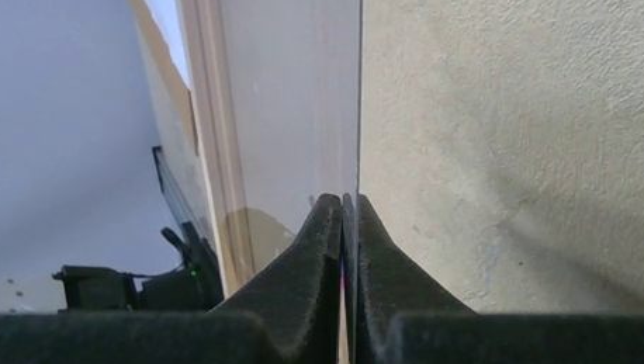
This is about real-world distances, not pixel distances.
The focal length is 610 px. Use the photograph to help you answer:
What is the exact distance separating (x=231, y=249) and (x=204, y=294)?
0.186 meters

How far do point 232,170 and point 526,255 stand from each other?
288 millimetres

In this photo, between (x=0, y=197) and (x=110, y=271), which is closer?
(x=110, y=271)

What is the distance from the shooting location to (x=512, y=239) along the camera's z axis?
14.4 centimetres

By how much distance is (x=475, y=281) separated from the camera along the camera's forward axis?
0.539 feet

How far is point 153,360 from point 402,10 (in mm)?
143

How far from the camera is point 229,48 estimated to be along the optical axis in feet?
1.123

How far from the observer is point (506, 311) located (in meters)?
0.159

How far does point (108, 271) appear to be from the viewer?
23.60 inches

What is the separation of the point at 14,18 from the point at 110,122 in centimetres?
17.0

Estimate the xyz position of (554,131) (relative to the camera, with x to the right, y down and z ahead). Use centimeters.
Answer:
(4.7, -1.0, 12.0)

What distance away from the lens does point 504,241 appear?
147 millimetres

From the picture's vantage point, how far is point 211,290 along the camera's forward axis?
0.609 meters

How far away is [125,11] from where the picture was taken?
75.6 centimetres

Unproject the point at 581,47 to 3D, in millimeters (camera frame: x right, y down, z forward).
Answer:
(47, -24, 107)

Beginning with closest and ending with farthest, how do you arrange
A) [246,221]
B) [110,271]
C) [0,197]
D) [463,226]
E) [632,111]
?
[632,111] < [463,226] < [246,221] < [110,271] < [0,197]

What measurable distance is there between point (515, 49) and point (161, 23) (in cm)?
45.7

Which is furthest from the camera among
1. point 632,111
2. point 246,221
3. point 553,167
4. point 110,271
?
point 110,271

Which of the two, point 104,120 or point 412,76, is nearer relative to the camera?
point 412,76

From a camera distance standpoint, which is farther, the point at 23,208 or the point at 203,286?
the point at 23,208

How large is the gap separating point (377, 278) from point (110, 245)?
857 mm

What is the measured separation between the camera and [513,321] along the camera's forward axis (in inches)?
1.34

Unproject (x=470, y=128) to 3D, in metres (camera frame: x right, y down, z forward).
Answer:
(0.036, -0.013, 0.147)
